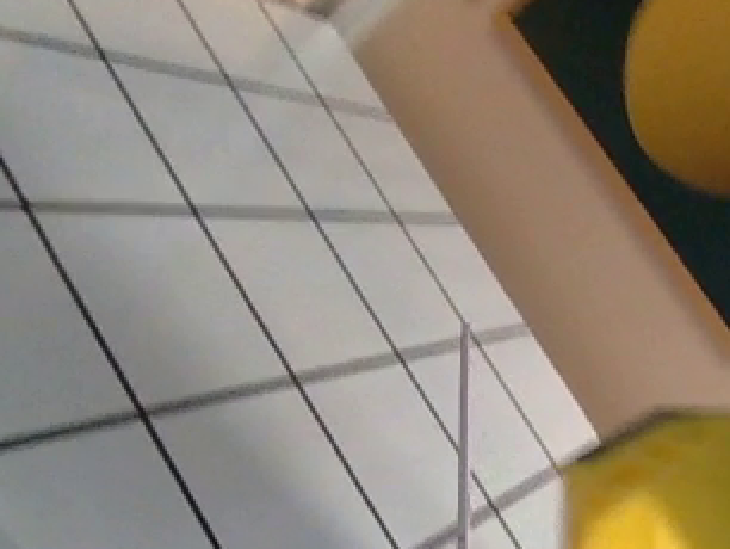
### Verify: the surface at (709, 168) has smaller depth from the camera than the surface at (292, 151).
No

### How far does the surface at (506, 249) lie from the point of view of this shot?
0.766 m

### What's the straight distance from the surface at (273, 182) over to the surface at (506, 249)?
0.269 m

